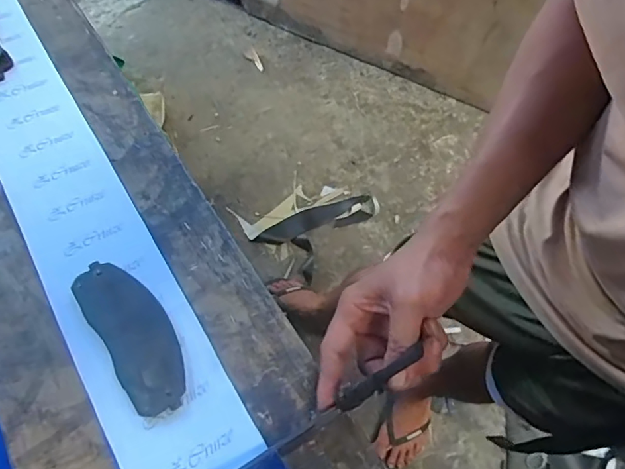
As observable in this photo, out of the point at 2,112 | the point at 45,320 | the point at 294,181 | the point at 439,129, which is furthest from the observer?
the point at 439,129

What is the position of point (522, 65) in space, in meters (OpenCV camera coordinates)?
(0.158, -0.128, 0.373)

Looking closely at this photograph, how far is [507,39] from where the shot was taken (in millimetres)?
1591

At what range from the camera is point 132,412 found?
377 mm

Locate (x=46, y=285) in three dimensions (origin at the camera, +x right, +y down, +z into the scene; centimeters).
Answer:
(-24.2, 4.6, 42.7)

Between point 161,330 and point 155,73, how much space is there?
1.63m

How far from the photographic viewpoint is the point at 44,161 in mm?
495

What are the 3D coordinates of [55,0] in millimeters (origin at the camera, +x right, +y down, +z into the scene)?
(-340, -310, 622)

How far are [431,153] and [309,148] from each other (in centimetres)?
41.7

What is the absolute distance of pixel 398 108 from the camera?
5.837 feet

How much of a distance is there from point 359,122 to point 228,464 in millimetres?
1503

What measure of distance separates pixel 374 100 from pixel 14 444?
163.6 cm

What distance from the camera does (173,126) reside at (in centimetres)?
162.4

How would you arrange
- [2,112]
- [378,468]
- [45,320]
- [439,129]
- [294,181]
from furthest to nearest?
[439,129] > [294,181] > [2,112] > [45,320] > [378,468]

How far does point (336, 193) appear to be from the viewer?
1.56 m

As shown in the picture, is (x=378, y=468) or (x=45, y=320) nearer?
(x=378, y=468)

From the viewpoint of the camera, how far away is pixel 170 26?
192.5 cm

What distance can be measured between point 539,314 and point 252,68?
154.9cm

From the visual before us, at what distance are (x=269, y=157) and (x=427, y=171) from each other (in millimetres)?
530

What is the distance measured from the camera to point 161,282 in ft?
1.41

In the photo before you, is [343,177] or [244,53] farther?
[244,53]

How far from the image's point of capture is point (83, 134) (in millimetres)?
516
